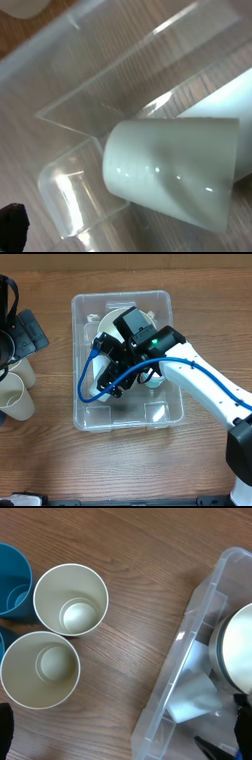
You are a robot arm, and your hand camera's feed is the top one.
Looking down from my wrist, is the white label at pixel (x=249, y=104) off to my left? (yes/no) No.
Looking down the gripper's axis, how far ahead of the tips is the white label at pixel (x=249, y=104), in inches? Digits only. 5.0
